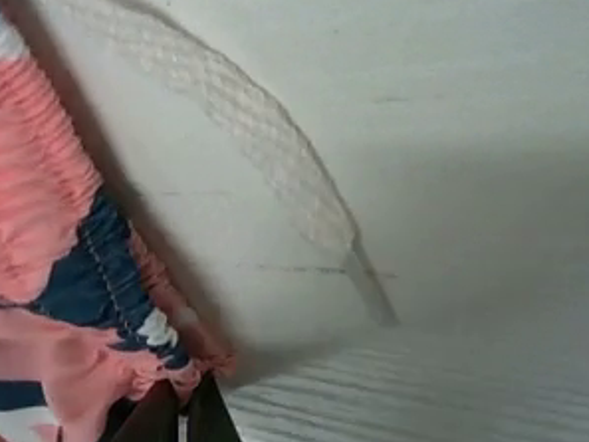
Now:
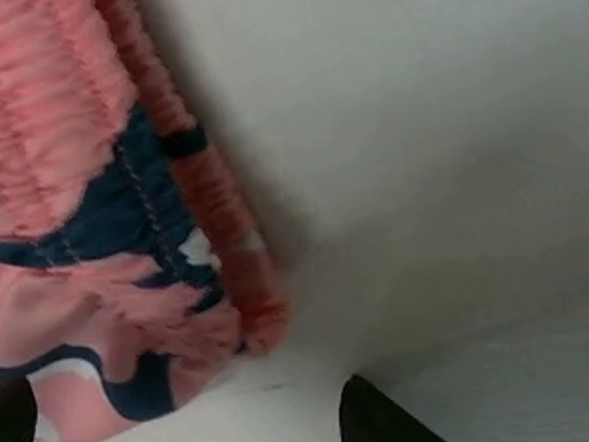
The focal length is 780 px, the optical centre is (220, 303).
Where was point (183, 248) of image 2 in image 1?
moved
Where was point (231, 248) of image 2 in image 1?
moved
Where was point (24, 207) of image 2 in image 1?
moved
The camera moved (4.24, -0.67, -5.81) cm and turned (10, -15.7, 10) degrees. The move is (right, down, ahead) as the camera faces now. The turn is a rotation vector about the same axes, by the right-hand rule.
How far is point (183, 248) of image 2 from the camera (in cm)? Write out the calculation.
Match in image 1: it moved, so can't triangulate
Depth by eye ≈ 11.6 cm
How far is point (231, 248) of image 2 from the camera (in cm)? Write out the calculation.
Match in image 1: it moved, so can't triangulate
Depth by eye ≈ 12.8 cm
